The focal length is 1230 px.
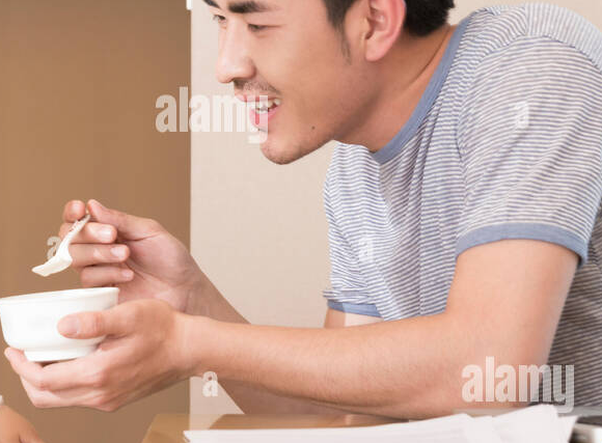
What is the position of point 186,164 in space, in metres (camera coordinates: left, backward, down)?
(0.54, -5.71, -0.27)

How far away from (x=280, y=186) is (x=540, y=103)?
4.46 ft

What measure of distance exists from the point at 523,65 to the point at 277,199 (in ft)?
4.37

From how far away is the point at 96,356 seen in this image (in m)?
1.01

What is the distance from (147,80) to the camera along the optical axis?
5731 millimetres

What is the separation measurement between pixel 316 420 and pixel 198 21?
151cm

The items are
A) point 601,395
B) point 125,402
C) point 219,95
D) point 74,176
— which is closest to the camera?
point 125,402

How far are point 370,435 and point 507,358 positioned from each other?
0.67 feet

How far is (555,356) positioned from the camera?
1.36 metres

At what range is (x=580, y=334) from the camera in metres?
1.33

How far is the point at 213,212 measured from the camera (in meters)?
2.56

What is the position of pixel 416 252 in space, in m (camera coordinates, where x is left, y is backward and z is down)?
(-0.14, -1.48, 0.04)

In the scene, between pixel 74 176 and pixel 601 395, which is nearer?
pixel 601 395

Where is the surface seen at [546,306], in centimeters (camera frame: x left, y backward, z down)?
(-21, -110, 7)

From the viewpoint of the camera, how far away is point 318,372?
1.05 m

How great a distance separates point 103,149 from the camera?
5727mm

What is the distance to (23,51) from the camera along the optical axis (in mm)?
5678

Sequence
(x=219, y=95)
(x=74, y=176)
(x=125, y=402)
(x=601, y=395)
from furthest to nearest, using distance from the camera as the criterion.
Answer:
(x=74, y=176), (x=219, y=95), (x=601, y=395), (x=125, y=402)

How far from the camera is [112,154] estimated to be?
572cm

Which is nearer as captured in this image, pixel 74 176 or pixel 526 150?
pixel 526 150

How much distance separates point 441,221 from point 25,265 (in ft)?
14.7

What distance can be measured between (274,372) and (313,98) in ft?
1.70

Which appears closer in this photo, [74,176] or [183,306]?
[183,306]
